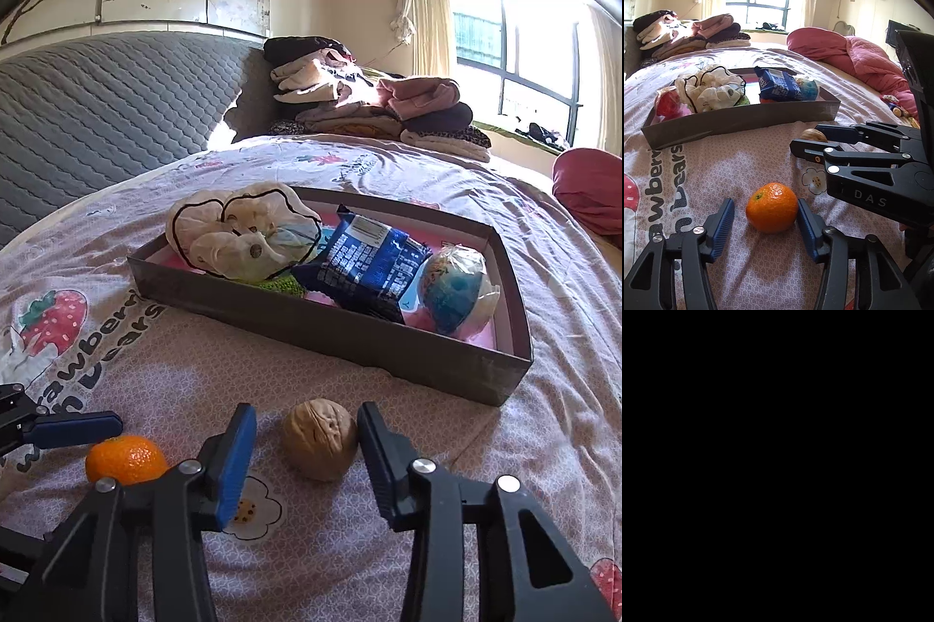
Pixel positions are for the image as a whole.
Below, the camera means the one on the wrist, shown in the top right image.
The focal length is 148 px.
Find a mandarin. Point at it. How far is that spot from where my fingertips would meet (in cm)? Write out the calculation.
Where the fingertips would meet: pixel (765, 202), depth ≈ 13.1 cm
Mandarin: pixel (772, 211), depth ≈ 9.6 cm
Ahead = object depth − fingertip depth = 9.6 − 13.1 = -3.5 cm
Right of the fingertips ≈ 0.4 cm
Down from the fingertips ≈ -0.2 cm
Distance = √(ahead² + right² + down²) = √((-3.5)² + 0.4² + (-0.2)²) = 3.5 cm
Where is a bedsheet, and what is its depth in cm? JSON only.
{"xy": [702, 167], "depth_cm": 13.8}
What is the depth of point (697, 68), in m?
0.404
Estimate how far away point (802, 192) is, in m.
0.133
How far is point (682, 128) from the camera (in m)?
0.155
